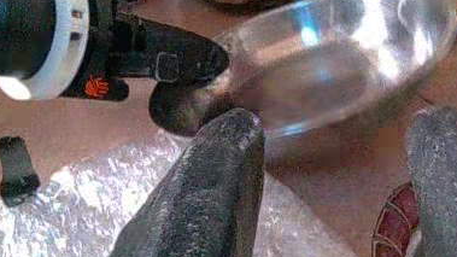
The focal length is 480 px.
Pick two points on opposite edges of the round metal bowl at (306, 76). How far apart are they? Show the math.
True size ~ 16.0 cm
Edge pixels: (161, 125), (456, 26)
Size in the image = sqrt((456 - 161)**2 + (125 - 26)**2) = 311 px
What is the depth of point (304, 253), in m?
0.175
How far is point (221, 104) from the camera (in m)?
0.288
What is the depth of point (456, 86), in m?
0.333
